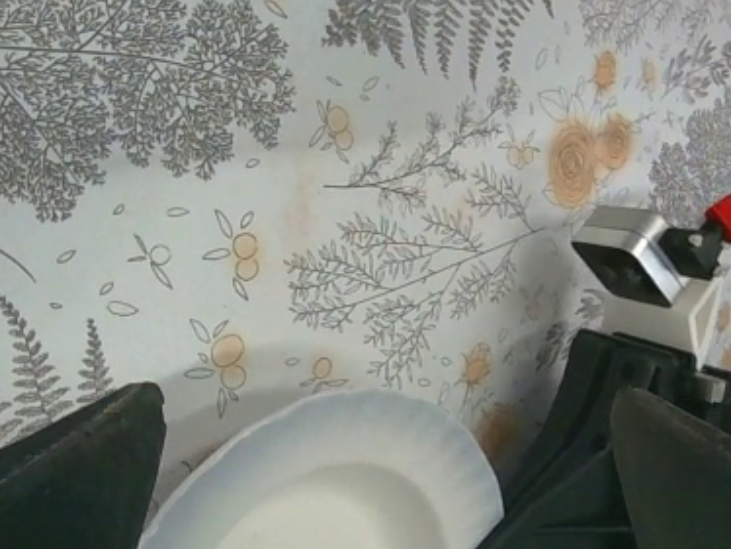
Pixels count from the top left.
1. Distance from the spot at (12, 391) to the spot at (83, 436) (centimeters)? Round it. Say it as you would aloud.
Twelve centimetres.
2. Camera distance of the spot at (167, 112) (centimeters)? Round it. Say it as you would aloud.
Twenty-five centimetres.
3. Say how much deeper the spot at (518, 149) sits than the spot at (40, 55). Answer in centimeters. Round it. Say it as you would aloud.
Fourteen centimetres.
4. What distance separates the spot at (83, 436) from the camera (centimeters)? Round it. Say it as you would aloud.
Eleven centimetres.
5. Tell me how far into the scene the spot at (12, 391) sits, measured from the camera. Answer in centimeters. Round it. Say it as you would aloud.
Twenty-two centimetres.
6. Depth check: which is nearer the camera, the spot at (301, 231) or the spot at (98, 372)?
The spot at (98, 372).
